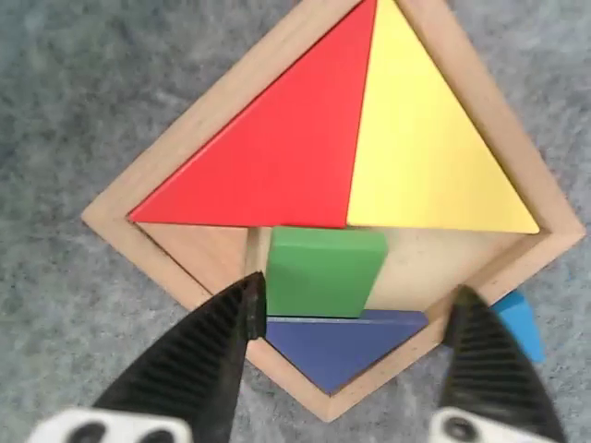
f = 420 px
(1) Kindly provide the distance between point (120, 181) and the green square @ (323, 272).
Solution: approximately 70 mm
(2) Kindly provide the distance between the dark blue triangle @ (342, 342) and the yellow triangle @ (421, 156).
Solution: approximately 74 mm
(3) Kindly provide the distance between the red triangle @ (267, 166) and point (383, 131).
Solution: approximately 38 mm
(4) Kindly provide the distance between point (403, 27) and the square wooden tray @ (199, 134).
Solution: approximately 68 mm
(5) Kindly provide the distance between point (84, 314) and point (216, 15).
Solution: approximately 113 mm
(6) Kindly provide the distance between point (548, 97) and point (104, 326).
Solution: approximately 179 mm
